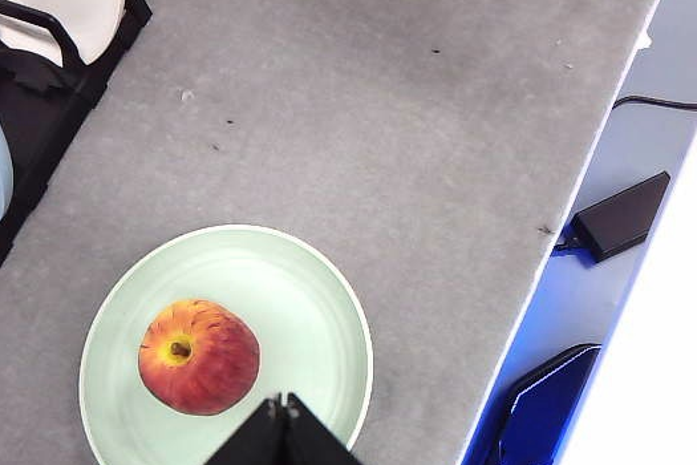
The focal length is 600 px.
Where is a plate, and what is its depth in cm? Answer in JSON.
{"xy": [296, 303], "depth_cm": 41.8}
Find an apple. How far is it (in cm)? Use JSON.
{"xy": [199, 351], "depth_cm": 35.5}
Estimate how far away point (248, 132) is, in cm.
46.8
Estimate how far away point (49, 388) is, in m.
0.45
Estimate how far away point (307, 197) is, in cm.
44.1
